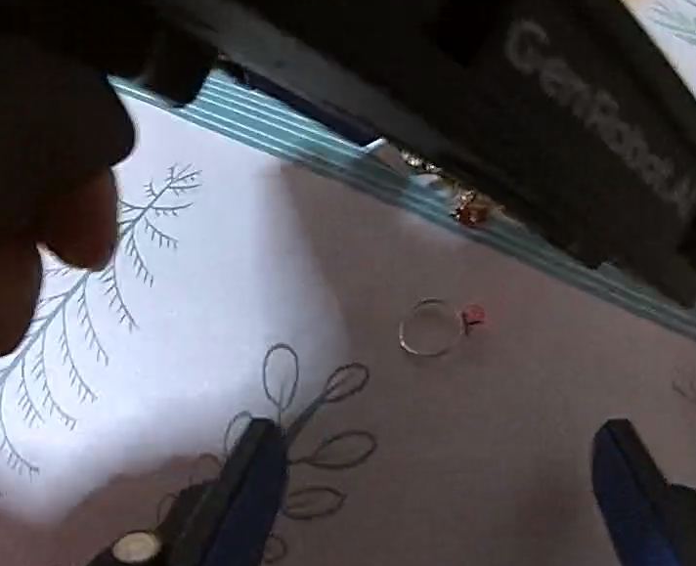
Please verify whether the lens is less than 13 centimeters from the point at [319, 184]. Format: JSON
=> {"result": false}
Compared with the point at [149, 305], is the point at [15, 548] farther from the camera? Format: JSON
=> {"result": false}
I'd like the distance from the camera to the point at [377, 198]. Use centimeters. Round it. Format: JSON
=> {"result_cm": 18}
